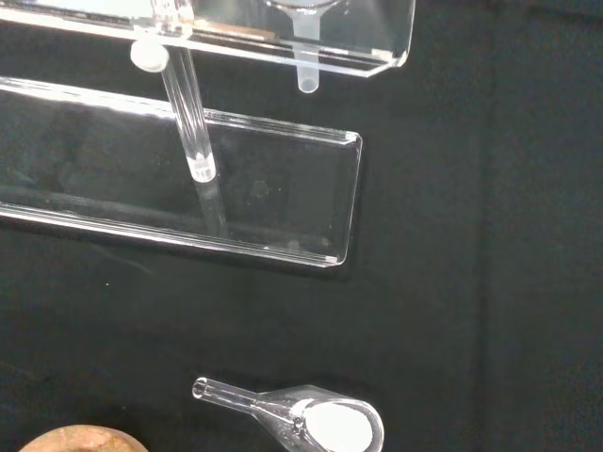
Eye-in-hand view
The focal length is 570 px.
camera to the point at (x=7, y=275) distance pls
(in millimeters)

341

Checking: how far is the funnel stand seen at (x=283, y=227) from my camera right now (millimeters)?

361

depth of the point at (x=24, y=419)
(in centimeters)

31.1

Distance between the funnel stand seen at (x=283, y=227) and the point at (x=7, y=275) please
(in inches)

6.5

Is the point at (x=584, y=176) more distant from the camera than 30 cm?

yes

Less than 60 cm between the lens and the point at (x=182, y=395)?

yes

